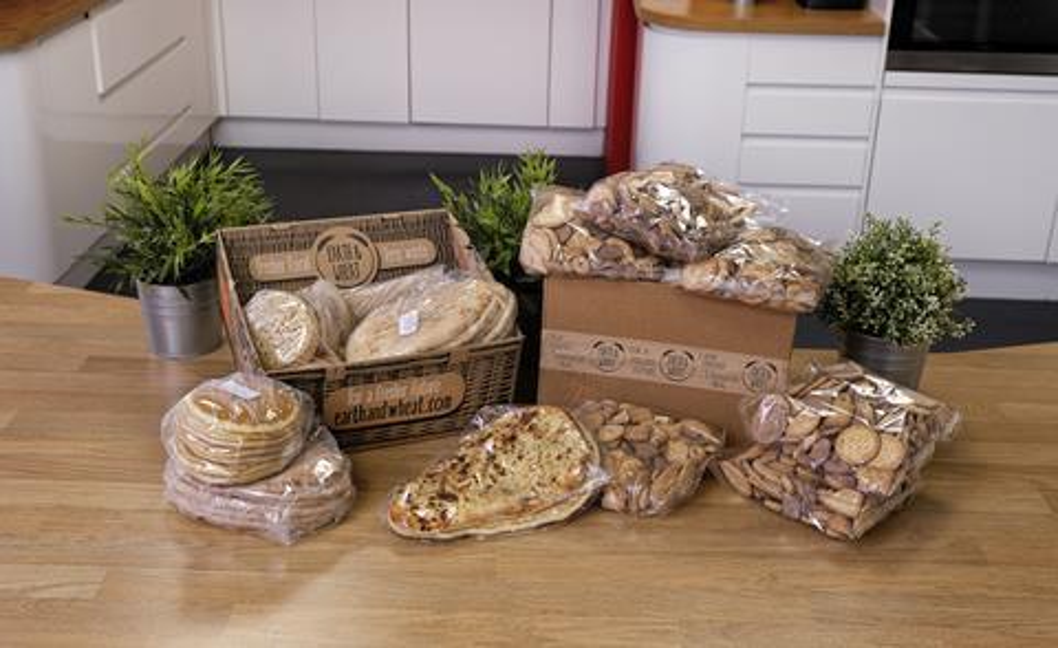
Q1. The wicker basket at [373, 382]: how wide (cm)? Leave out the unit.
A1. 29.3

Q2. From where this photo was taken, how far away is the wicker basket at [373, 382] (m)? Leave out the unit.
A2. 2.193

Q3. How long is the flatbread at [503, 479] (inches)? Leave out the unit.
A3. 10.2

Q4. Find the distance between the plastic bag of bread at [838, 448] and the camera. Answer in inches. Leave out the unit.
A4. 80.8

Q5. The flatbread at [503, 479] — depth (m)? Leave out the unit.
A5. 2.093

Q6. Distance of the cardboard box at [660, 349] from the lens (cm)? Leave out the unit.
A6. 223.1

